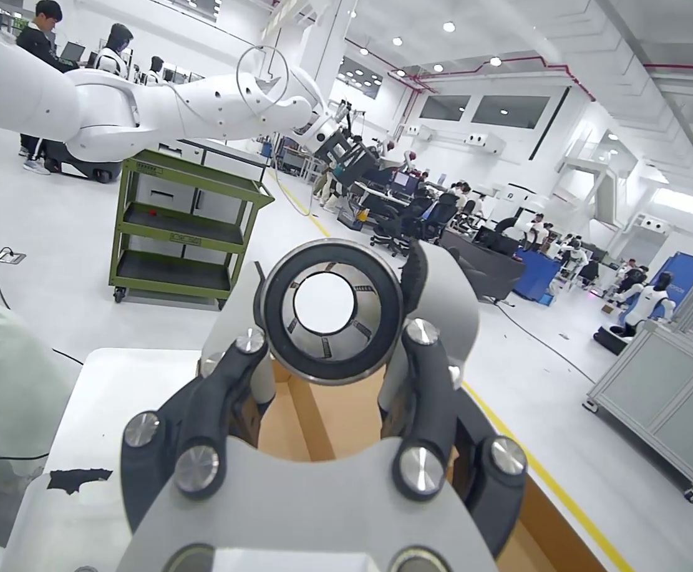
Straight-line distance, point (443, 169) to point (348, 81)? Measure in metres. 2.67
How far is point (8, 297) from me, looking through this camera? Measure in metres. 1.21
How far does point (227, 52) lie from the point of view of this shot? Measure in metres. 5.53
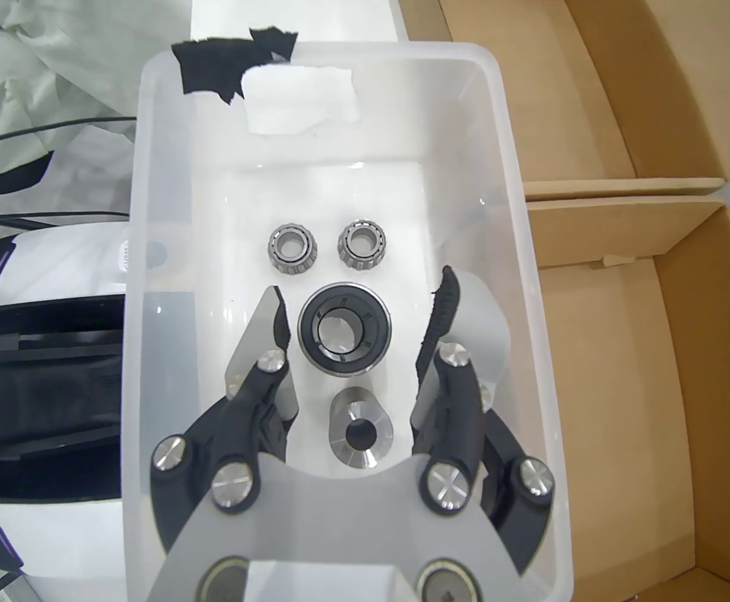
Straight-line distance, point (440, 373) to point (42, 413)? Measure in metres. 0.63
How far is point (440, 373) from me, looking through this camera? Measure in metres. 0.08
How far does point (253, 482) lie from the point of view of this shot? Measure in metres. 0.06
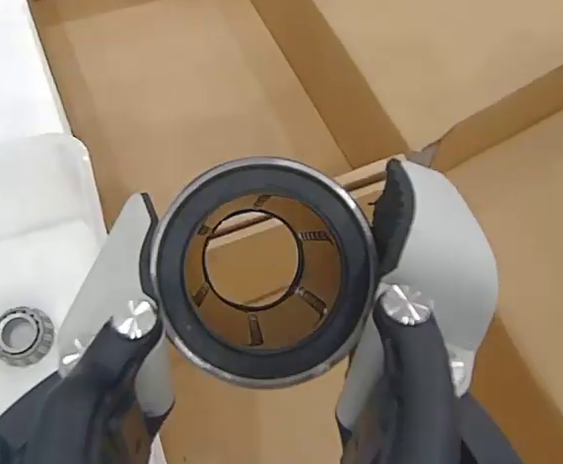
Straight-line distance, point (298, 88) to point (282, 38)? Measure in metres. 0.05
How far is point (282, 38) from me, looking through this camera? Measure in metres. 0.43
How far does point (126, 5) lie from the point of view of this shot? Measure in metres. 0.43
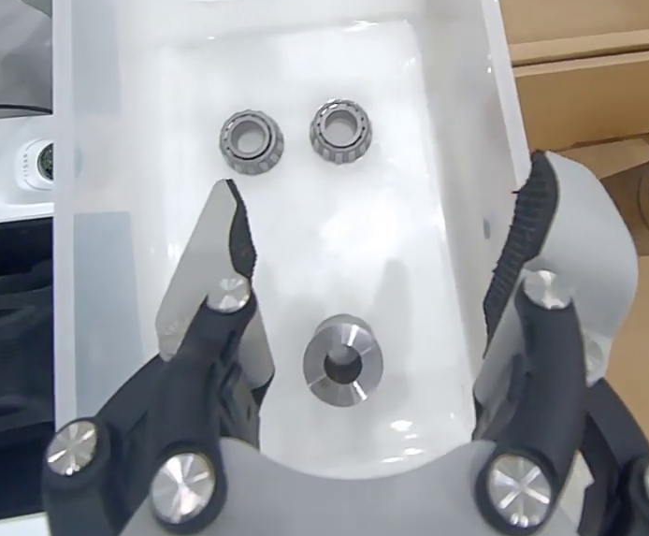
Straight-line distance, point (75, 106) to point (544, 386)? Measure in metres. 0.20
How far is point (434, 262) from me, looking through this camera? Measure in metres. 0.27
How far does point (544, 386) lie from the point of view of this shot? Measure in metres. 0.07
